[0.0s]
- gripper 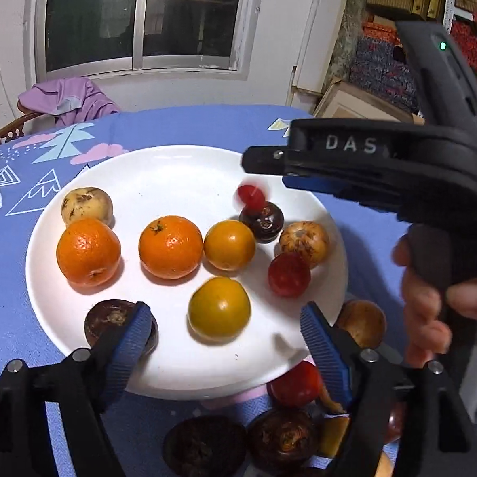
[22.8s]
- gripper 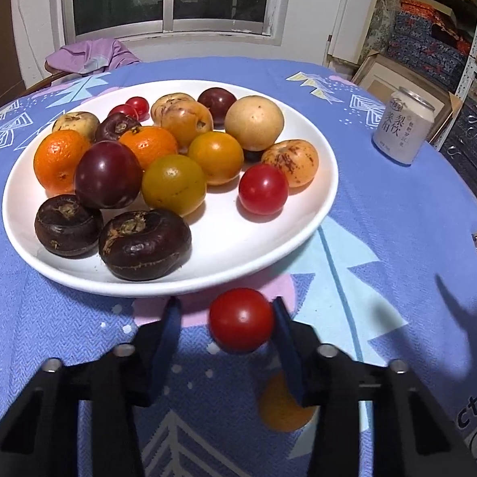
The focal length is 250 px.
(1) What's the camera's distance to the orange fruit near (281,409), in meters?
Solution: approx. 0.083 m
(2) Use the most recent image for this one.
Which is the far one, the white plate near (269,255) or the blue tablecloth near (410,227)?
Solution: the blue tablecloth
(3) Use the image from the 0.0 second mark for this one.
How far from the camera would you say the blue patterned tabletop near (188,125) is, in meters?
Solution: approx. 0.391 m
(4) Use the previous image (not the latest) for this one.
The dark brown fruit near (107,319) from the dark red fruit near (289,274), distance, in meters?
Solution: approx. 0.118 m
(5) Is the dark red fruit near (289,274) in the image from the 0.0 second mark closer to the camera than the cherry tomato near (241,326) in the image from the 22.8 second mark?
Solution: nope
